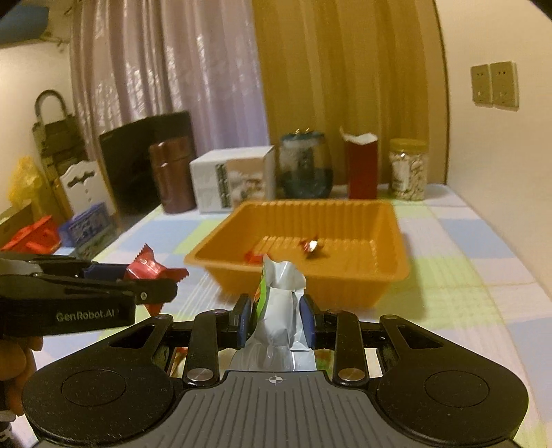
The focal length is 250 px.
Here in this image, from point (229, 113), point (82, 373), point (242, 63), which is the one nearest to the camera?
point (82, 373)

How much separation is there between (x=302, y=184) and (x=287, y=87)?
0.270m

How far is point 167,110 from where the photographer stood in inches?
56.38

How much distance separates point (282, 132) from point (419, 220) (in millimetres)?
410

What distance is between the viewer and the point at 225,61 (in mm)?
1284

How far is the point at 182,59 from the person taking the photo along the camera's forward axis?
1.300 m

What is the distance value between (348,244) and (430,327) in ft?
0.681

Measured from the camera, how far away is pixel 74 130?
1.634 meters

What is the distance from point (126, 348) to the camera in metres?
0.062

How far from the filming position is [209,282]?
38.0 cm

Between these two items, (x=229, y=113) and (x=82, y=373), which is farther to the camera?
(x=229, y=113)

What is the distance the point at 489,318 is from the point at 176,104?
178.3 centimetres

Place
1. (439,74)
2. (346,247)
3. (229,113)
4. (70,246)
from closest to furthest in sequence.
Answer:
(346,247)
(439,74)
(70,246)
(229,113)

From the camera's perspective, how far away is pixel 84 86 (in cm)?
143.4

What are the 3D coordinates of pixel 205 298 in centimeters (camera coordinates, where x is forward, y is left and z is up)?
(34.9, 9.8, -8.5)

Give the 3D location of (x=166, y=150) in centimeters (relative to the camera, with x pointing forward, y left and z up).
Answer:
(58.1, 27.1, 22.2)

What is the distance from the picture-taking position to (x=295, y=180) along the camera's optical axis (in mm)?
578

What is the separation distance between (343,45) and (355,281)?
59.2cm

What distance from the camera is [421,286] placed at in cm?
30.4

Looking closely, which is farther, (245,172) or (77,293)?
(245,172)

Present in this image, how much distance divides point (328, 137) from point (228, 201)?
0.306 metres

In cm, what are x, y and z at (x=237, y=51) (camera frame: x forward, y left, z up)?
(122.1, 21.8, 110.4)

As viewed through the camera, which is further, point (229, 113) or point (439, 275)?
point (229, 113)
